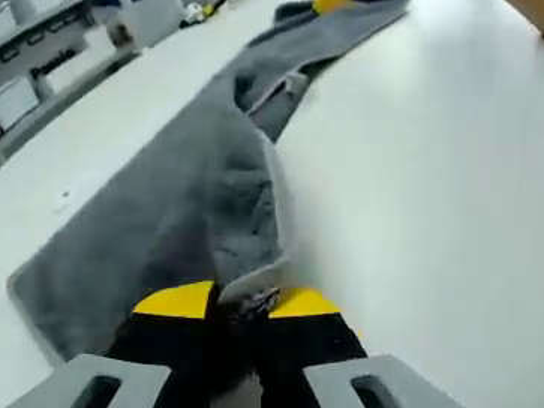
Prompt: What distance is the white counter near 466,174 from the camera at in m?
Response: Approximately 0.174 m

Prompt: What's the range from the camera to the point at 411,176 in m?
Response: Approximately 0.193 m

Prompt: The point at 110,5 or the point at 26,62, farther from camera?
Response: The point at 110,5

Prompt: Farther one, the point at 426,375 or the point at 394,186?
Response: The point at 394,186

Prompt: Could you check which is nearer to the camera, the point at 498,74 or the point at 113,320?
Response: The point at 113,320

Prompt: Checking: how far is the white counter near 466,174 from the point at 498,74 in m?
Response: Approximately 0.143 m

